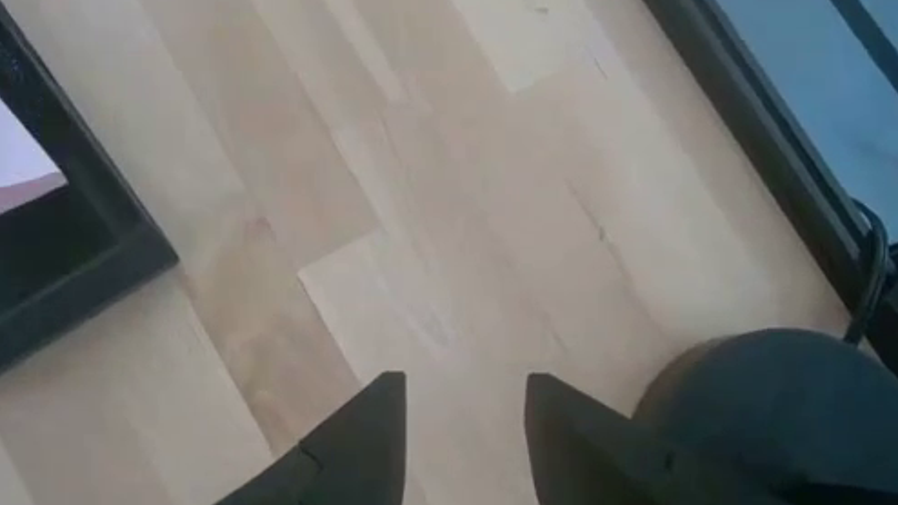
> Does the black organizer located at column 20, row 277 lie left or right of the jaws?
Left.
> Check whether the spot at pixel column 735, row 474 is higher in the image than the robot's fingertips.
No.
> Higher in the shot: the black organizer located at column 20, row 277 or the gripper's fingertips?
The black organizer located at column 20, row 277.
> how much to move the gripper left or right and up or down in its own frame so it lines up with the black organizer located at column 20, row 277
Left: 0.183 m, down: 0.021 m.
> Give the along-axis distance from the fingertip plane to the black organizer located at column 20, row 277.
Around 0.148 m.
